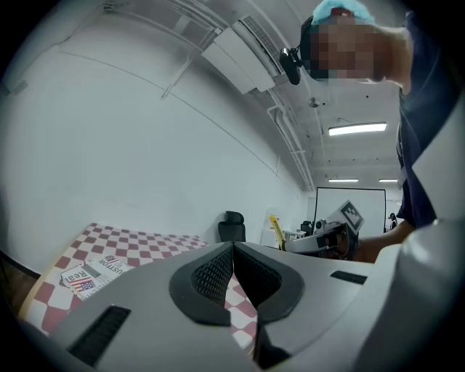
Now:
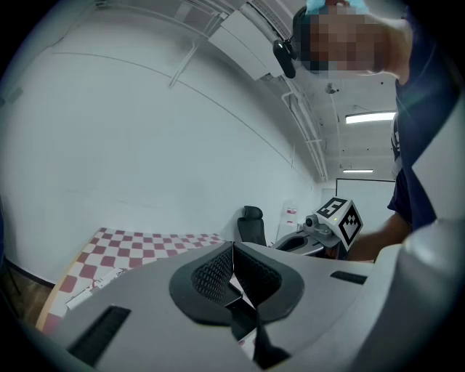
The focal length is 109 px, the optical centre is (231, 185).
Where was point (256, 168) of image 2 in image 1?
[239, 176]
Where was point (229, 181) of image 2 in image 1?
[212, 187]
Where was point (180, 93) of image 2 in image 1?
[171, 105]
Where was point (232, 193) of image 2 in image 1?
[215, 199]
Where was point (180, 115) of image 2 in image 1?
[170, 126]
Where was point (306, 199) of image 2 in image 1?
[292, 207]
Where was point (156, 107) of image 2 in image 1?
[149, 117]
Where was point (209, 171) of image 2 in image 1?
[193, 177]
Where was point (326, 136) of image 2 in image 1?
[312, 147]
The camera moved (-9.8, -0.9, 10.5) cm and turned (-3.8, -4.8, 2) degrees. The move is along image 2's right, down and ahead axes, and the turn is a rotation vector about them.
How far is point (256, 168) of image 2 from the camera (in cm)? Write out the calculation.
In image 1: (239, 176)
Lens distortion: small
With the camera's turn undone = (239, 176) rotated by (3.8, 4.8, -2) degrees = (248, 168)
Disparity in x = 248 - 256 = -8 px, too small to triangulate
Depth ~ 149.1 cm
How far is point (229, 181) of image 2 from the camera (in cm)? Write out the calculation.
In image 1: (212, 187)
Lens distortion: small
With the camera's turn undone = (212, 187) rotated by (3.8, 4.8, -2) degrees = (221, 180)
Disparity in x = 221 - 229 = -8 px, too small to triangulate
Depth ~ 120.7 cm
